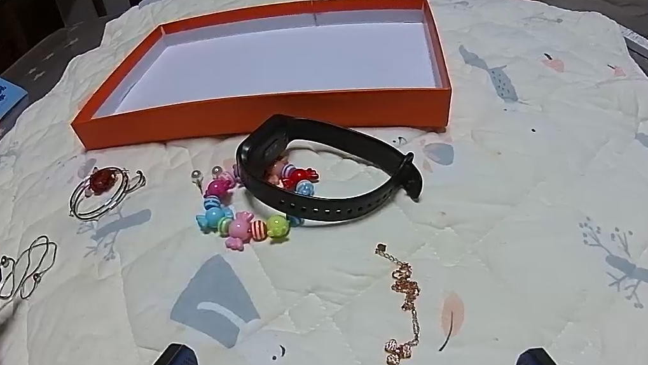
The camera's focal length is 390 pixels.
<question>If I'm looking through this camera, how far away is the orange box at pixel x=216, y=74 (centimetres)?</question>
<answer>32.0 cm</answer>
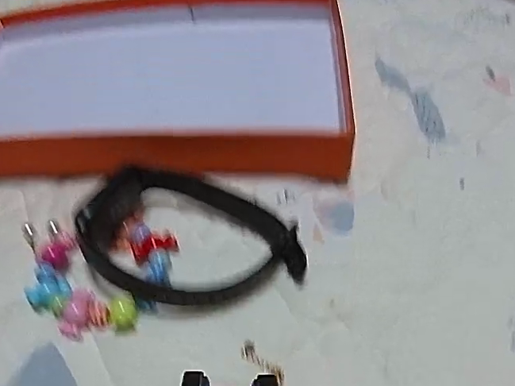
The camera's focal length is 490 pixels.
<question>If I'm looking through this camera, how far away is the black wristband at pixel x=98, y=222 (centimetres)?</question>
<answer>20.3 cm</answer>
